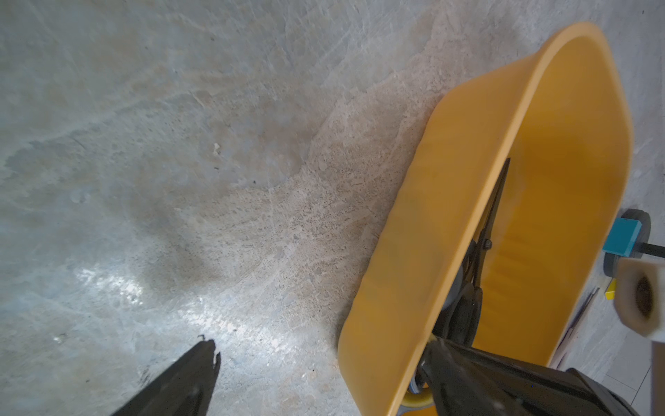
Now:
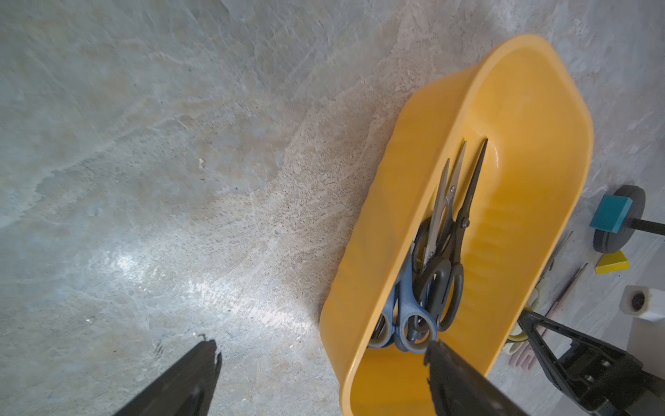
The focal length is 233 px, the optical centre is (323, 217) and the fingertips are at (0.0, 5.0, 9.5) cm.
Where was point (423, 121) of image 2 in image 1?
[469, 115]
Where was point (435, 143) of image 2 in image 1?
[494, 133]
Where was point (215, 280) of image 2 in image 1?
[222, 292]
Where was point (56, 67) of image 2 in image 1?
[50, 13]
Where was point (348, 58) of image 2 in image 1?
[382, 49]
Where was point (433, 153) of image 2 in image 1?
[493, 145]
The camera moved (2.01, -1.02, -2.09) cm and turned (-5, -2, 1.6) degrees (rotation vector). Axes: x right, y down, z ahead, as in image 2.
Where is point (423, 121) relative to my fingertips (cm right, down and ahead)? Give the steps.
Match in image 1: (469, 115)
Lens distortion: small
Without the rotation = (469, 115) rotated by (5, 2, -1.6) degrees = (484, 82)
Parallax in x = 484 - 423 = 61 px
Pixels from centre = 484 - 323 = 161 px
Depth = (focal length × move right - pixels from centre × move ahead) / parallax = (233 × 2.01 - 161 × (-2.09)) / 61 = (468.33 - (-336.49)) / 61 = 804.82 / 61 = 13.2 cm
Right of the camera ≈ 5.7 cm
Down from the camera ≈ -5.1 cm
From the fingertips = (right, down, depth) - fingertips = (5.7, -5.1, 13.2) - (0.0, 5.0, 9.5) = (5.7, -10.1, 3.7) cm
Between the fingers? no
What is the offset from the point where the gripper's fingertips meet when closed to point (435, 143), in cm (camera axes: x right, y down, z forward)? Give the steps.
Match in image 1: (494, 133)
Lens distortion: small
Without the rotation = (494, 133) rotated by (5, 2, -1.6) degrees = (511, 101)
Parallax in x = 511 - 435 = 76 px
Pixels from centre = 511 - 323 = 188 px
Depth = (focal length × move right - pixels from centre × move ahead) / parallax = (233 × 2.01 - 188 × (-2.09)) / 76 = (468.33 - (-392.92)) / 76 = 861.25 / 76 = 11.3 cm
Right of the camera ≈ 5.5 cm
Down from the camera ≈ -3.4 cm
From the fingertips = (right, down, depth) - fingertips = (5.5, -3.4, 11.3) - (0.0, 5.0, 9.5) = (5.5, -8.4, 1.8) cm
Between the fingers? no
